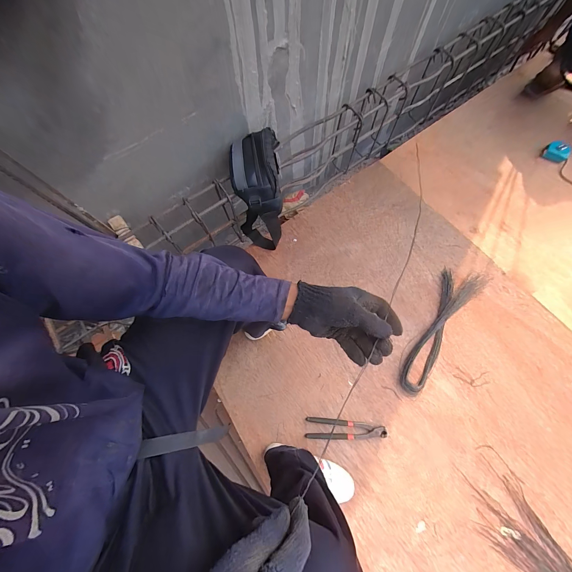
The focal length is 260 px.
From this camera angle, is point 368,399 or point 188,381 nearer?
point 188,381

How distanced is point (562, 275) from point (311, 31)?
1122 mm

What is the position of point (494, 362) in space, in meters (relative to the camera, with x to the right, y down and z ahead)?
(0.647, 0.236, 0.805)

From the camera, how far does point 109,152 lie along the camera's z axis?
62.1cm

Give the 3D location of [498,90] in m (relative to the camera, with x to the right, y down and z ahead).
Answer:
(1.046, -0.964, 1.279)

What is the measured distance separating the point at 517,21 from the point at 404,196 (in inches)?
36.88

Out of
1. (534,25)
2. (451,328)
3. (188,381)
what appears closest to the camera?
(188,381)

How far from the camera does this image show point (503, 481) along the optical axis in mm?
701

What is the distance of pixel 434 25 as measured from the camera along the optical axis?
0.96 metres

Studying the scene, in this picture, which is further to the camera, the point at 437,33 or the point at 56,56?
the point at 437,33

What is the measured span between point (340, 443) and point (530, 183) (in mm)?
1238

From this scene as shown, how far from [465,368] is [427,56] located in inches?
45.65

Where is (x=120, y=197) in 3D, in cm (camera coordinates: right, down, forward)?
(-44.8, -23.9, 70.0)

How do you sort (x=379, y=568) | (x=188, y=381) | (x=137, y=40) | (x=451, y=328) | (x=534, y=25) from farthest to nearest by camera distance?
(x=534, y=25) > (x=451, y=328) > (x=379, y=568) > (x=137, y=40) > (x=188, y=381)

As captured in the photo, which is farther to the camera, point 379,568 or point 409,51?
point 409,51

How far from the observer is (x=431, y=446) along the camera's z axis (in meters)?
0.73

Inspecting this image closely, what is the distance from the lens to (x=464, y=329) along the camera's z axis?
0.84 meters

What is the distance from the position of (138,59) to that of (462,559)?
139.2 centimetres

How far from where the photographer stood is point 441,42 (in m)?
1.03

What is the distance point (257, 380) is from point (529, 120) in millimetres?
1668

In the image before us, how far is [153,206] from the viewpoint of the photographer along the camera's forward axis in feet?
2.48

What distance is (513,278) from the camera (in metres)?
0.90

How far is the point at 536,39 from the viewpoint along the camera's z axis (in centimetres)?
134.7
